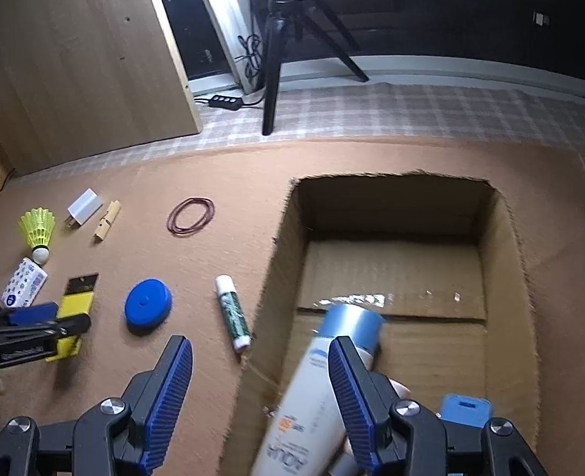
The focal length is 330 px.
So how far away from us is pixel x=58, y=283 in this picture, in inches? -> The camera is 13.7 in from pixel x=58, y=283.
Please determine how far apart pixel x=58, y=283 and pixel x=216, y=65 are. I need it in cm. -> Straight line: 45.1 cm.
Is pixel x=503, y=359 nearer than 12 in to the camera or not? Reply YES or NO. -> YES
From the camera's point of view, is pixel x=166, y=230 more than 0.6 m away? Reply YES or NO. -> NO
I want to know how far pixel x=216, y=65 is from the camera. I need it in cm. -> The depth is 53.4 cm.
